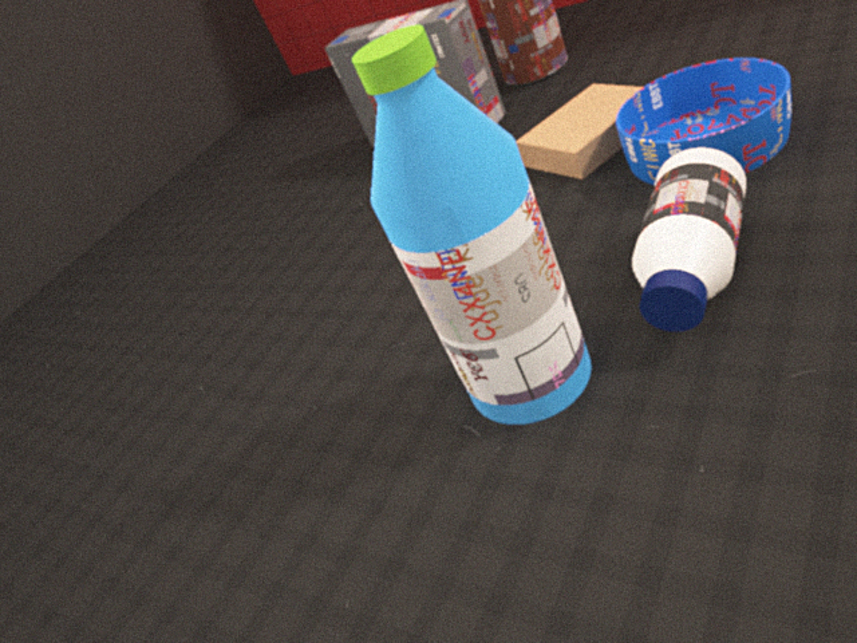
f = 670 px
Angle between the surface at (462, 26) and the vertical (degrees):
0°
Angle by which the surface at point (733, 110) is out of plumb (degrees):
88°
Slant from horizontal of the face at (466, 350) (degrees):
90°
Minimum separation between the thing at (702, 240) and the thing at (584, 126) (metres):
0.094 m
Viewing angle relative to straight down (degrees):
55°
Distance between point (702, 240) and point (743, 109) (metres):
0.210 m
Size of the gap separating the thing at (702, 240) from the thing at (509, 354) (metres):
0.031 m
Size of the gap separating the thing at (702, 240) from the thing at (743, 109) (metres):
0.035 m
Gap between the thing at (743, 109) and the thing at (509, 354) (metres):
0.142 m
